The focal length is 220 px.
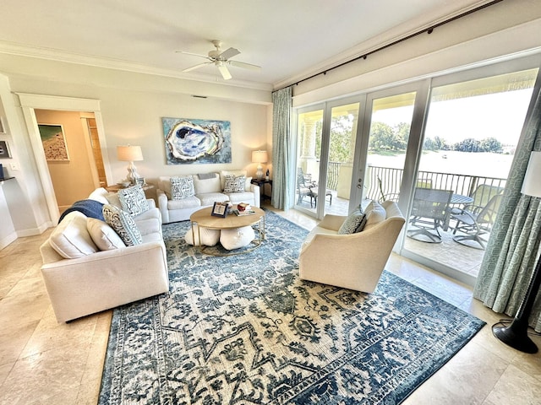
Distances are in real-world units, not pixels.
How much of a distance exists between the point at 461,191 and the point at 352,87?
78.1 inches

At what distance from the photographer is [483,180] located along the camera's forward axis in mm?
2303

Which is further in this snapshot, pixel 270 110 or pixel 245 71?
pixel 270 110

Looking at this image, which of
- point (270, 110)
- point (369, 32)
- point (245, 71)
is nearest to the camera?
point (369, 32)

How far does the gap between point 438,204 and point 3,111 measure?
6015 millimetres

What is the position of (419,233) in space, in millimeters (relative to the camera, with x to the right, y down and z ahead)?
(1973, 408, 2951)

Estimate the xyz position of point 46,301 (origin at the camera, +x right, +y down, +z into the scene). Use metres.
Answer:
(-2.17, 0.96, 2.16)

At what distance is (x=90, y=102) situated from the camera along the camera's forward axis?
3.86 metres

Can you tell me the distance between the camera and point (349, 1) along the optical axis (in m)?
2.06

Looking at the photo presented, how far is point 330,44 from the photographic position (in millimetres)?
2951

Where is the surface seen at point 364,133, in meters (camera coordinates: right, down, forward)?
(1.41, -1.03, 3.33)

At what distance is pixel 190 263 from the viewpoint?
111 inches

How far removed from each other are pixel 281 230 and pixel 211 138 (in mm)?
2724

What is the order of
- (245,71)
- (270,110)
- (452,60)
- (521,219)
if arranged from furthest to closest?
(270,110), (245,71), (452,60), (521,219)

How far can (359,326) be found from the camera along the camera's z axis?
186 cm

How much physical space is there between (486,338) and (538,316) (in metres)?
0.49

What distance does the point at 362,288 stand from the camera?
2223 millimetres

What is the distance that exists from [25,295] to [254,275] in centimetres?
230

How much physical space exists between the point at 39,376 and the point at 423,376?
2519mm

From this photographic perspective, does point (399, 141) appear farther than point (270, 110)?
No

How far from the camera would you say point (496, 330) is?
182 centimetres

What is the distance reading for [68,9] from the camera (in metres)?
2.22

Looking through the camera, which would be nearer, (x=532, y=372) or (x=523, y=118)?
(x=532, y=372)
